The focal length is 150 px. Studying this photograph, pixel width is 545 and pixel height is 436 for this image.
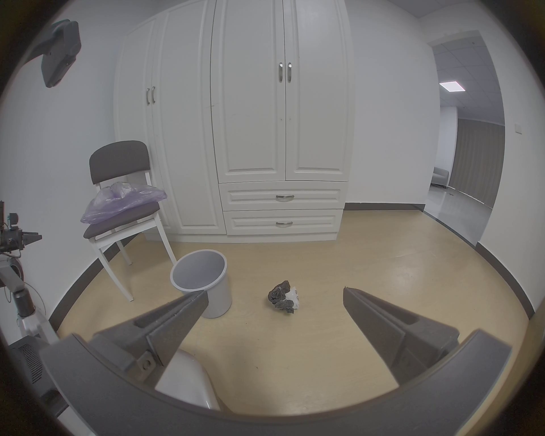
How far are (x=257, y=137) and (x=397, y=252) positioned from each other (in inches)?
48.22

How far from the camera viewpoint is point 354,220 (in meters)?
1.33

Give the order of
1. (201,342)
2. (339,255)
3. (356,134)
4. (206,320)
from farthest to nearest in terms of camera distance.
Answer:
(356,134)
(339,255)
(206,320)
(201,342)

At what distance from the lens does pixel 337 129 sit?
0.70 metres

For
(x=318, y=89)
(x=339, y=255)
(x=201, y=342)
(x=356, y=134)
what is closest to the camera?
(x=201, y=342)

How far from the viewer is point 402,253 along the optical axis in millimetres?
854

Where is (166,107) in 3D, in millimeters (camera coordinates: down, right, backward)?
(-643, -618, -607)

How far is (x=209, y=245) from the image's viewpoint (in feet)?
3.34

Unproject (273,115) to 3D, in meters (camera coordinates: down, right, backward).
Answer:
(-0.539, 0.004, -0.672)

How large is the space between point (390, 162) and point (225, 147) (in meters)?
1.65

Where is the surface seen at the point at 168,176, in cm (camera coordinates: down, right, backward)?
(-26.7, -66.3, -80.1)

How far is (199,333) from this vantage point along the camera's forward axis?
472 mm

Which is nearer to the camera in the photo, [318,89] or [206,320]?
[206,320]

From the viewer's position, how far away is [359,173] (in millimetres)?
1361

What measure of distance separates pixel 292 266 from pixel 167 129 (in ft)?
3.64

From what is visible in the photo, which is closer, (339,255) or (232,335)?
(232,335)

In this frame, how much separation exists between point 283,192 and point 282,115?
0.43 metres

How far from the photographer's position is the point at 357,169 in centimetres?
134.6

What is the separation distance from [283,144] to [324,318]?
870 millimetres

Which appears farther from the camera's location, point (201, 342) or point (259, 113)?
point (259, 113)

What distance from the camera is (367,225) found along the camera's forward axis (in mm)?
1233

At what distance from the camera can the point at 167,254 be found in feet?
2.98

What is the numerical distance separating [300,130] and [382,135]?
1.13 m
